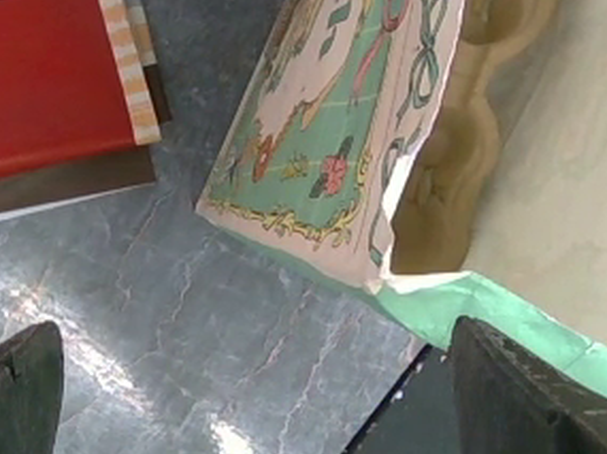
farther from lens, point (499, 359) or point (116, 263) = Point (116, 263).
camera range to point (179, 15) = 0.419 meters.
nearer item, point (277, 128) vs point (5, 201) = Point (277, 128).
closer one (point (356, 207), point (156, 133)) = Point (356, 207).
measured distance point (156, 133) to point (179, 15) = 0.062 meters.
